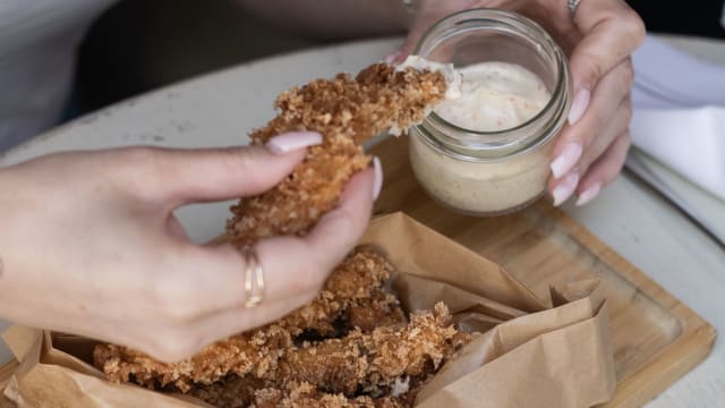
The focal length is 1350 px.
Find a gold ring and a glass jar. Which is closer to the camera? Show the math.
Gold ring: pixel (253, 279), depth ~ 45.5 cm
Glass jar: pixel (495, 152), depth ~ 58.1 cm
Depths: 45.5 < 58.1
Closer to the camera: gold ring
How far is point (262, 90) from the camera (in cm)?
70.9
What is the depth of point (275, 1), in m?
0.798
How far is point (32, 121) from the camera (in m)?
0.771
